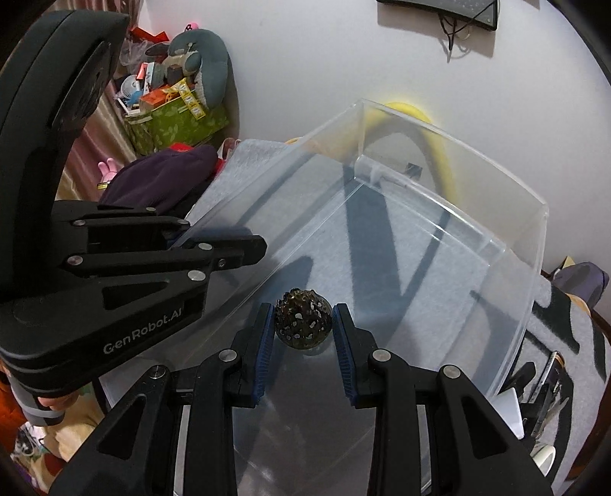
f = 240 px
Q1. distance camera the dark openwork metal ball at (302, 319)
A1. 11.4 centimeters

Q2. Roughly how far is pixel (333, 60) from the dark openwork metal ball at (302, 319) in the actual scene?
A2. 101.6 centimeters

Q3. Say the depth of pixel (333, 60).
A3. 71.1 centimeters

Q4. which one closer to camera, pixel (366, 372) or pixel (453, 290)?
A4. Pixel (366, 372)

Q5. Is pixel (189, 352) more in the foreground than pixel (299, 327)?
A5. No

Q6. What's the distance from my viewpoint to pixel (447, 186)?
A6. 14.9 centimeters

